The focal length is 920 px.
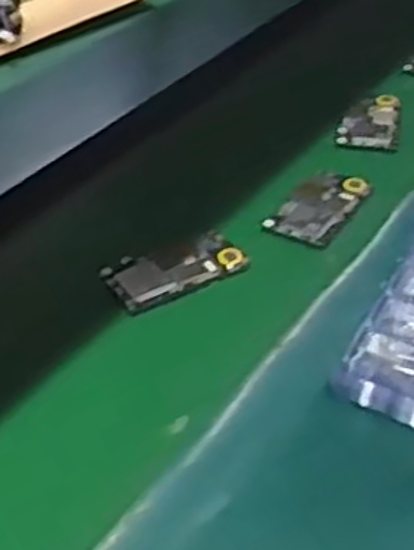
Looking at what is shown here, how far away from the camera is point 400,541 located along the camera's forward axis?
2.061 feet

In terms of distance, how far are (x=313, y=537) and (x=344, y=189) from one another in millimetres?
401

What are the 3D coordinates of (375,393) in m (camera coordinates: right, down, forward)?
(0.122, 0.086, 0.677)

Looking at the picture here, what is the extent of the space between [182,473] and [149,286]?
22.7 centimetres

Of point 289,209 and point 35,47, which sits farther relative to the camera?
point 35,47

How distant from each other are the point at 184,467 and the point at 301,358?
133 mm

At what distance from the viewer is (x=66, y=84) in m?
1.225

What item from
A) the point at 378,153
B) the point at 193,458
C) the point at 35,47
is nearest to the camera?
the point at 193,458

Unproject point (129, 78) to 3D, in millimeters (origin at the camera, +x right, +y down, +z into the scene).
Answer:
(-105, -269, 1248)

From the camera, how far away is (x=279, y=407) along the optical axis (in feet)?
2.210

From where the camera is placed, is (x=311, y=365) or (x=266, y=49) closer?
(x=311, y=365)

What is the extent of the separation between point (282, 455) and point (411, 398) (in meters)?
0.103

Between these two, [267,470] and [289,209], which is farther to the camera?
[289,209]

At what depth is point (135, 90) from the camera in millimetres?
1261

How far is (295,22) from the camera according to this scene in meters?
1.251

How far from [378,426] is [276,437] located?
0.261ft

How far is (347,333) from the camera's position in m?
0.714

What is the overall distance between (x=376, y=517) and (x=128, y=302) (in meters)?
0.270

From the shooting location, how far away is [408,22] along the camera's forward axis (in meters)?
1.204

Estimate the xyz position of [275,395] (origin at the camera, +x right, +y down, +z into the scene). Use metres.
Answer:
(0.050, 0.087, 0.676)

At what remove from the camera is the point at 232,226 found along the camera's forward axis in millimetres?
865

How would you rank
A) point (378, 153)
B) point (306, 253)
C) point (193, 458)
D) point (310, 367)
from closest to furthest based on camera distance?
point (193, 458), point (310, 367), point (306, 253), point (378, 153)

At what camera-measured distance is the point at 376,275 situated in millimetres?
770
